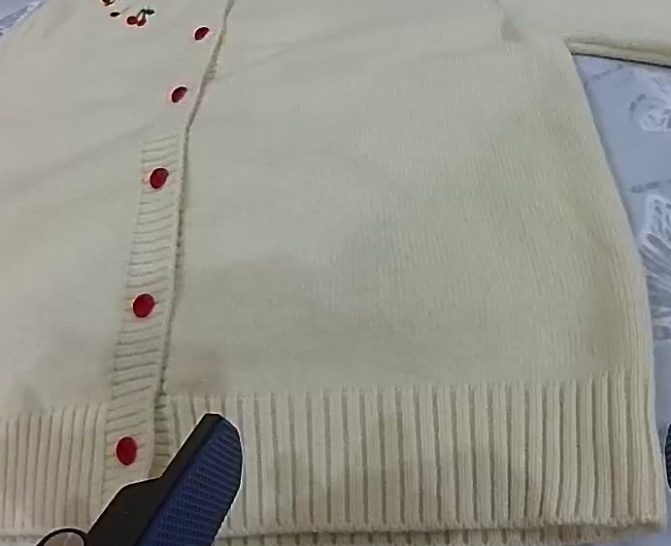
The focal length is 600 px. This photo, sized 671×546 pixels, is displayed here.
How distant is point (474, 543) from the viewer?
0.216 m

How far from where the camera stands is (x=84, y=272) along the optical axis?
31.3cm

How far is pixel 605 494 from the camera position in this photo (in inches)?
8.23

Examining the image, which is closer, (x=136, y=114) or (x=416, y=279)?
(x=416, y=279)

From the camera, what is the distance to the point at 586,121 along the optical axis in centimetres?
31.2

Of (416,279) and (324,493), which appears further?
(416,279)

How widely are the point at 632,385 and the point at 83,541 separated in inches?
8.64

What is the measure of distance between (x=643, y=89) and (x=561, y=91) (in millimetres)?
67

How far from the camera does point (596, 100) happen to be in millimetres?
342

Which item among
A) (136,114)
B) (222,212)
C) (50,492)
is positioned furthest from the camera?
(136,114)

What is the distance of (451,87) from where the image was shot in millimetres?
350

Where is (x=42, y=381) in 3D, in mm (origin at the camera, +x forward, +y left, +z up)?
(283, 154, -55)

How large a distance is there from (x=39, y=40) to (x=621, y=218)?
1.683 ft

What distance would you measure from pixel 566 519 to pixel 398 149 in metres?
0.210

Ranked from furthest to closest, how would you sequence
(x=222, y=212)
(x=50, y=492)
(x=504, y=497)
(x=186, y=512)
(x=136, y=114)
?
(x=136, y=114) → (x=222, y=212) → (x=50, y=492) → (x=504, y=497) → (x=186, y=512)

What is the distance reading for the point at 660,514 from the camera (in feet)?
0.649

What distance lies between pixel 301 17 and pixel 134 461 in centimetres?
33.4

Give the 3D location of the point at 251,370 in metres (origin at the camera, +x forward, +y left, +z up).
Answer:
(0.267, 0.038, -0.043)

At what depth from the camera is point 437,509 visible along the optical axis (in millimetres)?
223

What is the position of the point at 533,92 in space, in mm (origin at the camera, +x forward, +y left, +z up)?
(333, -115, 108)

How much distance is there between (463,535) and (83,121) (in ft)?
1.177

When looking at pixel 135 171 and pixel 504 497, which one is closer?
pixel 504 497

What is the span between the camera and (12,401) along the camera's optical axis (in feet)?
0.917
